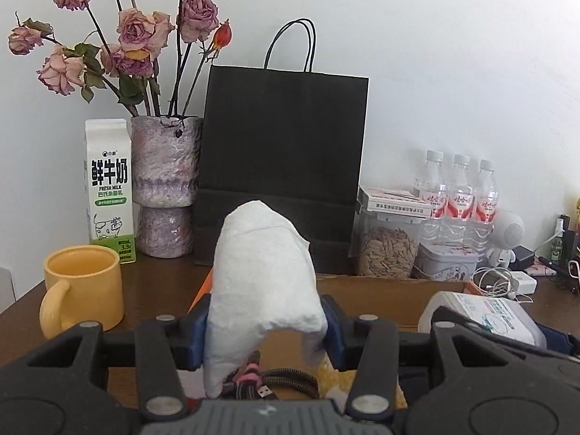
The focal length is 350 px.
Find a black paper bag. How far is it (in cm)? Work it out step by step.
Pixel: (282, 136)
Opposite edges: (202, 136), (361, 151)
Size in pixels = sqrt((361 - 202)^2 + (151 - 136)^2) = 160 px
Actual size ≈ 24.7 cm
Distance = focal length * actual size / size in pixels = 350 * 24.7 / 160 = 54.0 cm
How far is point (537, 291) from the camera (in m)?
0.528
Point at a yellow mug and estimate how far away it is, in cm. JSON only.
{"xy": [82, 276], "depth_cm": 32.9}
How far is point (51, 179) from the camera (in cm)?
67.7
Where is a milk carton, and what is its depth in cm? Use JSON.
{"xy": [109, 144], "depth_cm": 48.9}
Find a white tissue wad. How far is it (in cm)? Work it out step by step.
Pixel: (263, 272)
Opposite edges: (211, 296), (322, 309)
Size in pixels = sqrt((322 - 211)^2 + (309 - 296)^2) = 112 px
Actual size ≈ 3.8 cm
Distance = focal length * actual size / size in pixels = 350 * 3.8 / 112 = 11.9 cm
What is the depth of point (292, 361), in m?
0.350
